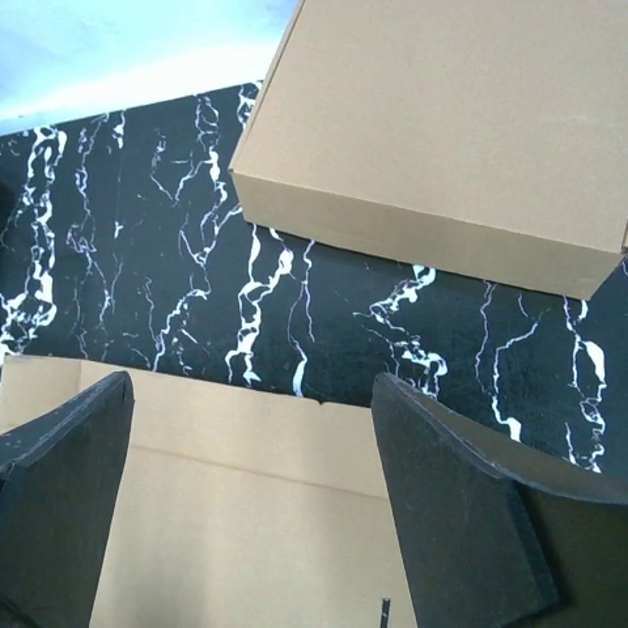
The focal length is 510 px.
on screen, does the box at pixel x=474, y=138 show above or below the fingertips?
above
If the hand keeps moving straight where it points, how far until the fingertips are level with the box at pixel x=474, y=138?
22cm
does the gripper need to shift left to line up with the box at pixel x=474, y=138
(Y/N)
N
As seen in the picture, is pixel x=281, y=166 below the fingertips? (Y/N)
N
